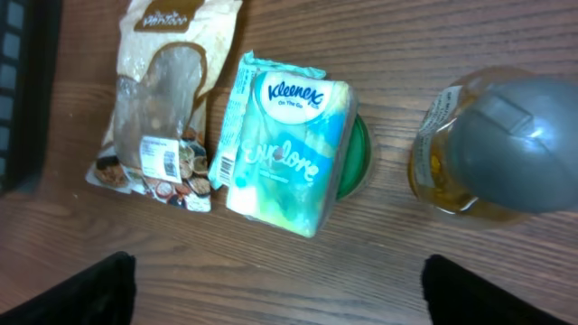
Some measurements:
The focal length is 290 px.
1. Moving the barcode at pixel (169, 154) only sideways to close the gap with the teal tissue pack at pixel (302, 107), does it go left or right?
right
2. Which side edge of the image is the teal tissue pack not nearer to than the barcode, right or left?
left
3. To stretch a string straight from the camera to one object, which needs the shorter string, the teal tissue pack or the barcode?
the teal tissue pack
